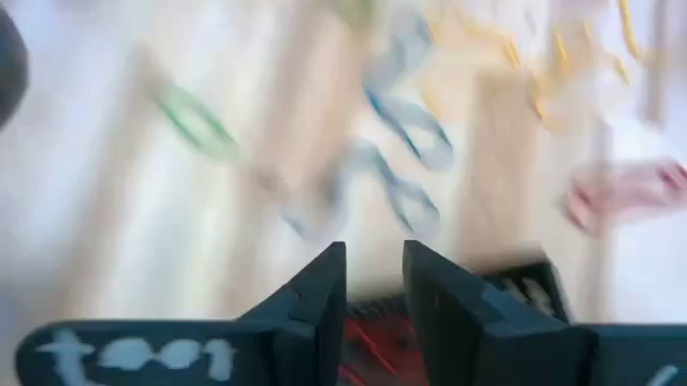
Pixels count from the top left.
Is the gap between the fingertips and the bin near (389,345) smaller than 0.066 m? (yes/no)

no

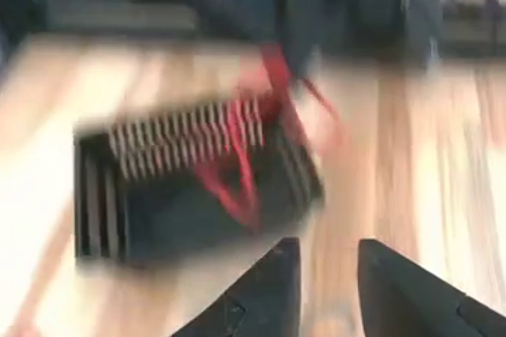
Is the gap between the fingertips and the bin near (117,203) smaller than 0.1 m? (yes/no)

no

